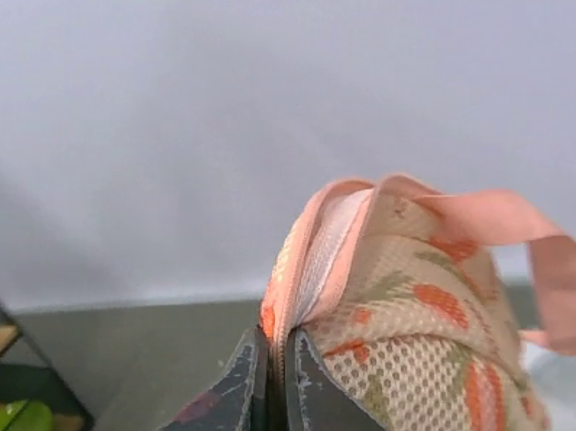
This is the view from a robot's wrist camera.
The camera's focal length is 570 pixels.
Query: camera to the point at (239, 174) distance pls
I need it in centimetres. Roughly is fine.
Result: I'd say 72 cm.
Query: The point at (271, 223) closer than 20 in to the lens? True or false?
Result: false
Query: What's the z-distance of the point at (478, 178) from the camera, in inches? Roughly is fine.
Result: 25 in or so.
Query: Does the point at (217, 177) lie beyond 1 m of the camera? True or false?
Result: false
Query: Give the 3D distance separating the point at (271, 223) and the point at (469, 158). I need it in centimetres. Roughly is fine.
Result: Roughly 27 cm in a straight line.
